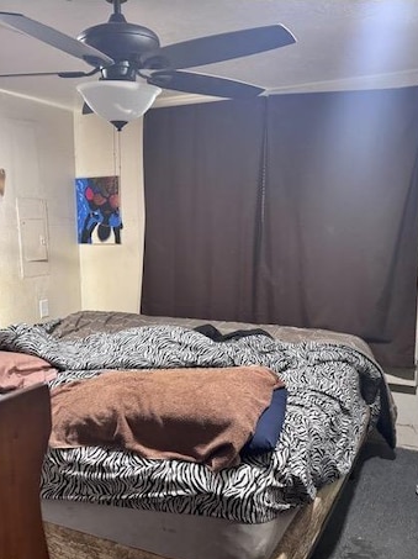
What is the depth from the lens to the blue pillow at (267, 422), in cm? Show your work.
Opposite edges: (285, 386), (245, 458)
Actual size across the view ≈ 23.3 cm
Size in the image = √((285 - 245)² + (458 - 386)²) = 82 px
Focal length ≈ 540 px
Distance = focal length × actual size / size in the image = 540 × 23.3 / 82 = 153.4 cm
